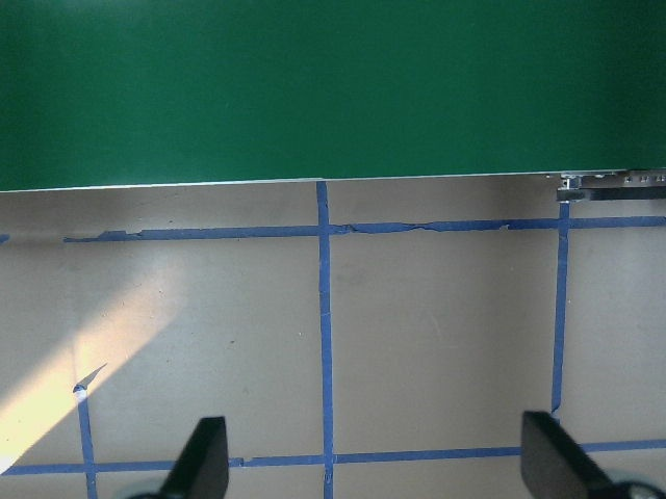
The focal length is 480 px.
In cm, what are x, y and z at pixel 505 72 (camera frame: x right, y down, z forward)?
(13.5, -14.1, 38.3)

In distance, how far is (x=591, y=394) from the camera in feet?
1.636

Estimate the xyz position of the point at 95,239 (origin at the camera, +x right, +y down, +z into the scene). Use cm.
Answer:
(-22.9, -1.0, 46.2)

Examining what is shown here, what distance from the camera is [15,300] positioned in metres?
0.467

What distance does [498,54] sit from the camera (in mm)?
381

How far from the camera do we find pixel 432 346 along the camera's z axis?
48.6 centimetres

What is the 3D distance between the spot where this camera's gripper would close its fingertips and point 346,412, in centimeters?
35.0

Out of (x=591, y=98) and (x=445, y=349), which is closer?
(x=591, y=98)

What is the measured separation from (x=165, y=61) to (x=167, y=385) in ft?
0.997

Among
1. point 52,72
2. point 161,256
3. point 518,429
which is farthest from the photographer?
point 518,429

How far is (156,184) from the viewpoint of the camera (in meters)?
0.385

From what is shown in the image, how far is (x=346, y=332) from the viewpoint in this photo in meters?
0.482

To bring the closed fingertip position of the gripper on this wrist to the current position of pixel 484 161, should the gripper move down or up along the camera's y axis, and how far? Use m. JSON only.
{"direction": "up", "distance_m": 0.128}

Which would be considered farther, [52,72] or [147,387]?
[147,387]

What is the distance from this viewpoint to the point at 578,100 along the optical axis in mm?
387

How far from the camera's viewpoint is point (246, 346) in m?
0.481

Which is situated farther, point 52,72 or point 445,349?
point 445,349

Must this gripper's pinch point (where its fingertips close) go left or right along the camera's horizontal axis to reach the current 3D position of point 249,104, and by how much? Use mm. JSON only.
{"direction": "left", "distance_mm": 79}

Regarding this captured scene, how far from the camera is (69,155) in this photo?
1.257ft

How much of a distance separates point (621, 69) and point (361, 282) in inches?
11.19

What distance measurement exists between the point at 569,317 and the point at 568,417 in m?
0.107

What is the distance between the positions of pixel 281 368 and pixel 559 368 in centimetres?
28.3

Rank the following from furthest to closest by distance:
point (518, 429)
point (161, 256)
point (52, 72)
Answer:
point (518, 429)
point (161, 256)
point (52, 72)

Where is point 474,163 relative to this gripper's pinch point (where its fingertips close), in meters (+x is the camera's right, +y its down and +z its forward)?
(0.099, -0.127, 0.228)

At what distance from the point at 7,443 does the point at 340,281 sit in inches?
14.79

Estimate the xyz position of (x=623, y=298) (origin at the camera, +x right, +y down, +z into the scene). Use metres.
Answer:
(0.290, 0.050, 0.486)

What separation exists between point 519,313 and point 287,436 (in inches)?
10.46
